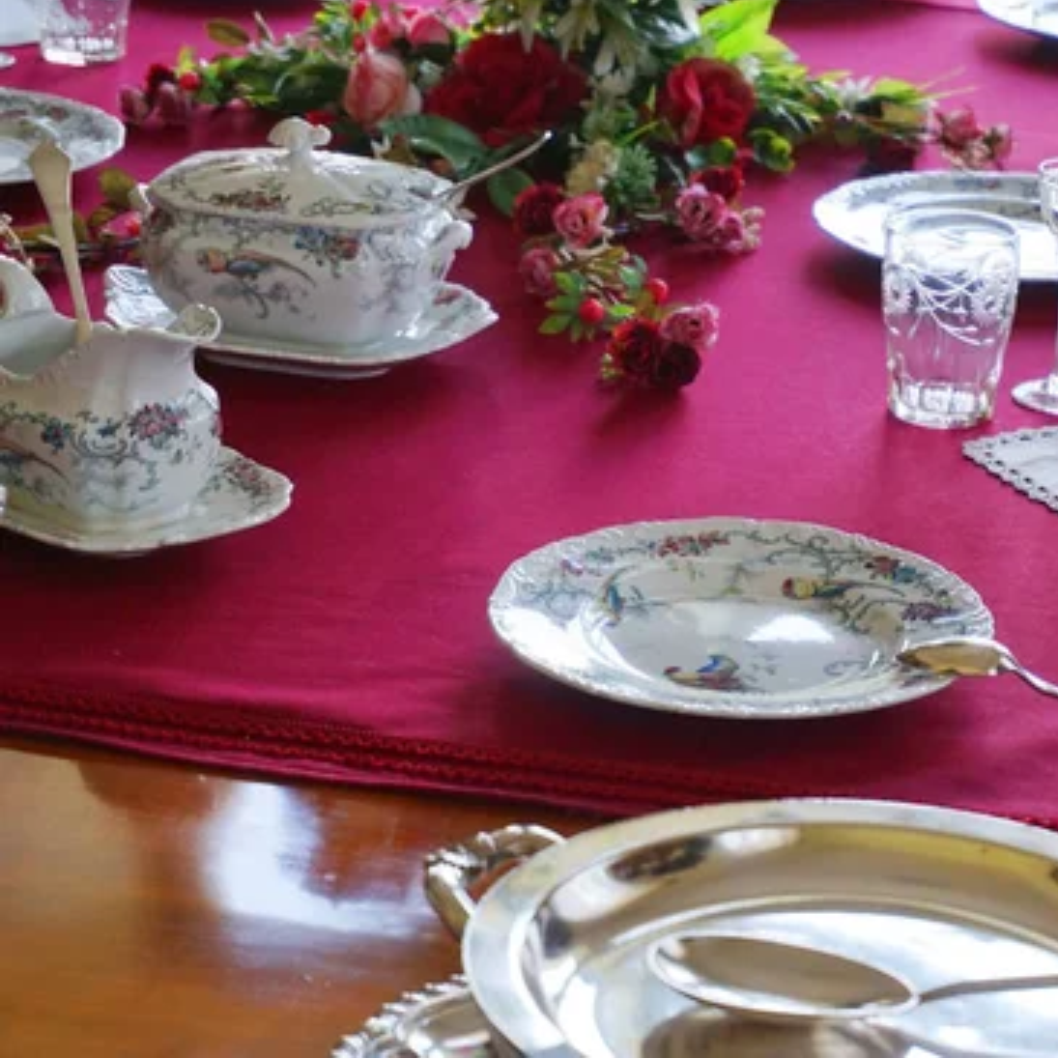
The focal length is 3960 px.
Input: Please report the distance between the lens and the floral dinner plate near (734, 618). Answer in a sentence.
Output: It's 1.59 m away.
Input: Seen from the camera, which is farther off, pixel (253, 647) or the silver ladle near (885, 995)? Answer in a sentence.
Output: Pixel (253, 647) lies farther out.
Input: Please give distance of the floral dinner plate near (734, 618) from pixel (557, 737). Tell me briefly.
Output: Close to 0.11 m.
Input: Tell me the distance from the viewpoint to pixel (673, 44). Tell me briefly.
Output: Roughly 2.22 m.
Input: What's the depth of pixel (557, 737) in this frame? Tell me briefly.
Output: Around 1.51 m.
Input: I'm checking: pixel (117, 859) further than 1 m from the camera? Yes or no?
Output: Yes.
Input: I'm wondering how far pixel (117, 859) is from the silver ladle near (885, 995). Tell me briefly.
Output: Around 0.33 m.
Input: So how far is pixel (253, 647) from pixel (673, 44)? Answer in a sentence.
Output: I get 0.73 m.
